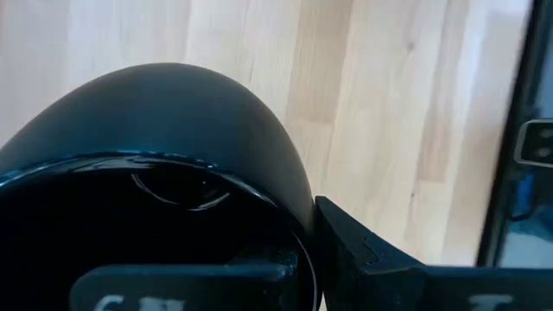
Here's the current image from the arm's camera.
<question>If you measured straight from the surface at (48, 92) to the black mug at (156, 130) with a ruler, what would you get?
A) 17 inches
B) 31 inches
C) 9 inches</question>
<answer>C</answer>
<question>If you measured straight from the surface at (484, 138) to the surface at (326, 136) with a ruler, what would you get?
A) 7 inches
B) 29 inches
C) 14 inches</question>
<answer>A</answer>
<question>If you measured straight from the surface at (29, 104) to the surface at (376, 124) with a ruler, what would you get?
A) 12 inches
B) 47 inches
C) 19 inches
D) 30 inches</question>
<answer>A</answer>
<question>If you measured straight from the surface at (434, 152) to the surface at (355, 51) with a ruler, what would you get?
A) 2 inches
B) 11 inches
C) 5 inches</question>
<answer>C</answer>
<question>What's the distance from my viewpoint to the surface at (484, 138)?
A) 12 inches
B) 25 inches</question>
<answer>A</answer>
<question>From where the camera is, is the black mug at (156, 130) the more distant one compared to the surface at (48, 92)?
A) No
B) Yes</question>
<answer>A</answer>
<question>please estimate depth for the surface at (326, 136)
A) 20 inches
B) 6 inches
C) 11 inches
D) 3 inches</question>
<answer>C</answer>
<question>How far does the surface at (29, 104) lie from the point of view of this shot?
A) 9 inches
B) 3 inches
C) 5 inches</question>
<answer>A</answer>
